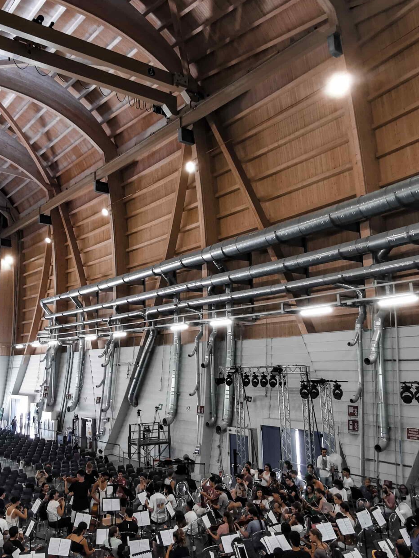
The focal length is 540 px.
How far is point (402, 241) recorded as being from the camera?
1408cm

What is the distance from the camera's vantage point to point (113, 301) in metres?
25.9

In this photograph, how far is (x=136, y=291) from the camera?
2672 cm

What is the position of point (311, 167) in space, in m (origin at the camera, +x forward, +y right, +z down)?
(18.05, 3.24, -3.69)

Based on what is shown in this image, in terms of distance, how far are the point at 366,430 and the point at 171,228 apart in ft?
36.1

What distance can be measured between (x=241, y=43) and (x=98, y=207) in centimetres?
1312

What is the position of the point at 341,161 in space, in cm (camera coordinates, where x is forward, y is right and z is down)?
(1718, 399, -368)

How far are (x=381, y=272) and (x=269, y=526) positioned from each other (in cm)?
714

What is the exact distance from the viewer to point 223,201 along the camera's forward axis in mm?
21442

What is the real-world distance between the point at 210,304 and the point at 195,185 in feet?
16.2

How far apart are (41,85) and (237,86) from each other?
32.2 feet

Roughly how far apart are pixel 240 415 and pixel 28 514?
8.90 metres

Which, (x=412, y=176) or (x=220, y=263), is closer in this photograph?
(x=412, y=176)

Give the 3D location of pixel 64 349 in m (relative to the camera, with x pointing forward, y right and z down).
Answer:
(31.78, -8.81, 4.25)

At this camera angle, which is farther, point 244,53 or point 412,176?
point 244,53

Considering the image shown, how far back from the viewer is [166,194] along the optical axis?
79.8ft

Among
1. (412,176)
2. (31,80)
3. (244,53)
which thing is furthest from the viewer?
(31,80)

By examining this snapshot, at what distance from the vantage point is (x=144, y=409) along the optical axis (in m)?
23.9

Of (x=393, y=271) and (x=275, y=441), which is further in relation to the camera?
(x=275, y=441)

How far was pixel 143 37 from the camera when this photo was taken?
1812 cm

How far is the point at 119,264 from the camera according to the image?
2616 cm

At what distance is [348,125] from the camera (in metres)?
16.5

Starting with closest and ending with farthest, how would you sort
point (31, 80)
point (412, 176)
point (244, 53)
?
point (412, 176) < point (244, 53) < point (31, 80)
